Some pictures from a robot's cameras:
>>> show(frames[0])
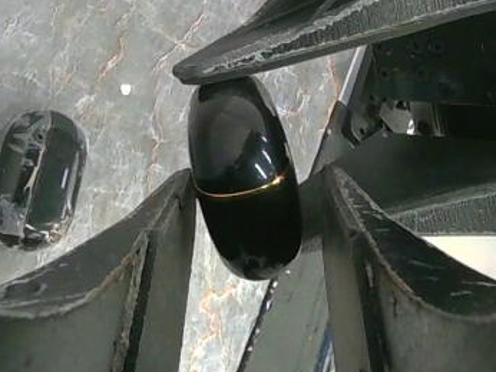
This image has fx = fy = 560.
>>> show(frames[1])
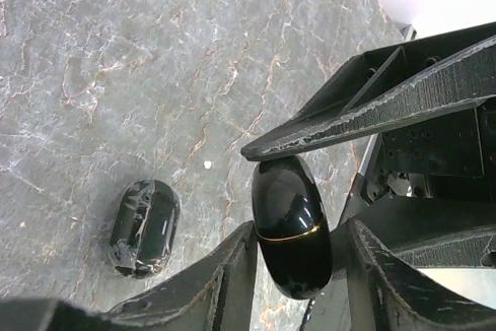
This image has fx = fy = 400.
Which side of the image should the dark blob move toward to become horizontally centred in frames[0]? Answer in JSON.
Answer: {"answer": "right"}
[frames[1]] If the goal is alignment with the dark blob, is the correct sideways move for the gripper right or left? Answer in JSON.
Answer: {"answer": "left"}
